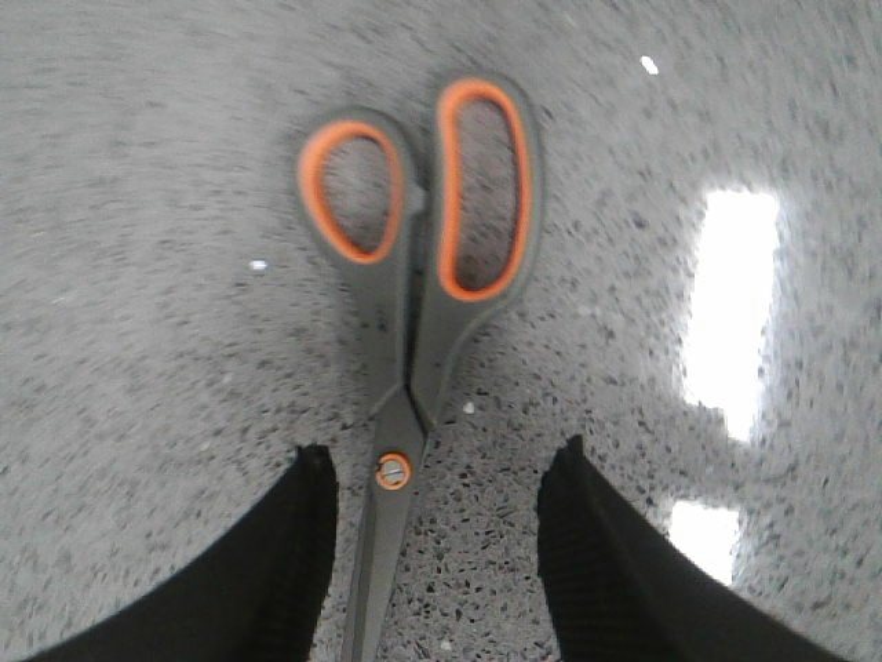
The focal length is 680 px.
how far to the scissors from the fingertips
87 mm.
